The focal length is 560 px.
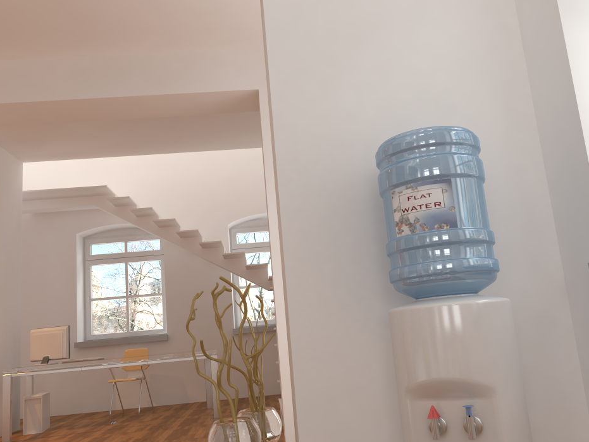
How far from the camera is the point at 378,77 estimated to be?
7.83 feet

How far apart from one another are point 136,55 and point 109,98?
45 centimetres

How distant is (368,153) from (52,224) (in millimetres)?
7449

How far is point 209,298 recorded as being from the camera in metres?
8.48

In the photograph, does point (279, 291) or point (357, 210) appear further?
point (279, 291)

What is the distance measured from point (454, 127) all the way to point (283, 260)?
2.84 ft

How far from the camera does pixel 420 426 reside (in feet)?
5.86

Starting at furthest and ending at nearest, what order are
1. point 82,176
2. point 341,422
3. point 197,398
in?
point 82,176 > point 197,398 > point 341,422

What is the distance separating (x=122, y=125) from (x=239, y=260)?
2.50 meters

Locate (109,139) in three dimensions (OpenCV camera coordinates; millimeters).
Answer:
(-2286, -1007, 6948)

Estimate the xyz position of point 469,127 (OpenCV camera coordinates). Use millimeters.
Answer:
(740, -395, 2361)

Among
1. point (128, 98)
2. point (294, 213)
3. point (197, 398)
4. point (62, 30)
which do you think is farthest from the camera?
point (197, 398)

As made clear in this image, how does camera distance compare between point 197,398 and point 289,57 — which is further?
point 197,398

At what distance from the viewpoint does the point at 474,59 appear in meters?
2.43

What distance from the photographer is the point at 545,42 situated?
2266mm

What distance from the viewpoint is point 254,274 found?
792cm

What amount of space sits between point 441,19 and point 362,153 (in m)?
0.72

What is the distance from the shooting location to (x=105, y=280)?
10526mm

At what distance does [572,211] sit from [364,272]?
0.83 m

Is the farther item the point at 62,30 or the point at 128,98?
the point at 128,98

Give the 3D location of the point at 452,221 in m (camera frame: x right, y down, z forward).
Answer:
(0.51, 0.00, 1.83)

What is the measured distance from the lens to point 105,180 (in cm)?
877

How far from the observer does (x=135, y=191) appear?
8.76m
